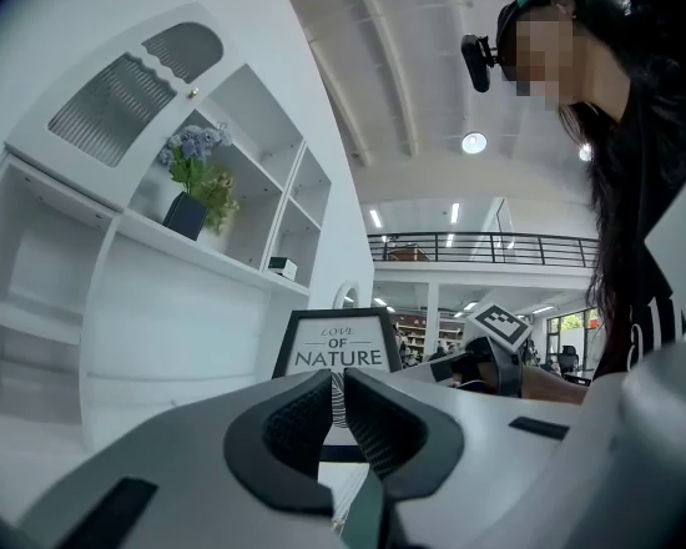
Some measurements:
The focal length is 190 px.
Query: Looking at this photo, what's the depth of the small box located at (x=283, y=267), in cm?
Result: approximately 67 cm
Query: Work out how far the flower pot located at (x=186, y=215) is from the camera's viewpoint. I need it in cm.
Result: approximately 38 cm
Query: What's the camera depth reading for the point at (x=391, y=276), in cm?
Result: approximately 437 cm
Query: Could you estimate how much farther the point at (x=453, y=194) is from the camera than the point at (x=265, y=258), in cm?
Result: approximately 413 cm
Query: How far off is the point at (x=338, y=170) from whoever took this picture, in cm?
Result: approximately 168 cm
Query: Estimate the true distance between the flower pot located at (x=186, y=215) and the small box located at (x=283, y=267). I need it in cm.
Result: approximately 36 cm
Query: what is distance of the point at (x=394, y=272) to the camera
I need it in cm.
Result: approximately 435 cm
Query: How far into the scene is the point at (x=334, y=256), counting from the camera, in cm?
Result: approximately 165 cm
